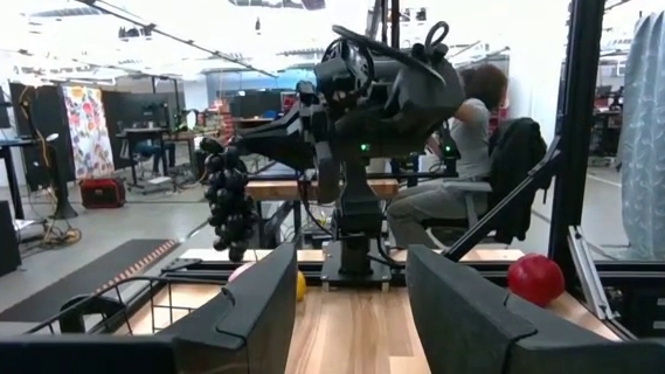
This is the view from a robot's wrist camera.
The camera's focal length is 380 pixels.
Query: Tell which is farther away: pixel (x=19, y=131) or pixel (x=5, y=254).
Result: Pixel (x=19, y=131)
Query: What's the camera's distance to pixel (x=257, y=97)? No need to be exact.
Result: 5.2m
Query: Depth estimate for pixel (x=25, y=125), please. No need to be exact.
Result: 3.6m
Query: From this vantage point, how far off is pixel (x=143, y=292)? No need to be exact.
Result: 0.6m
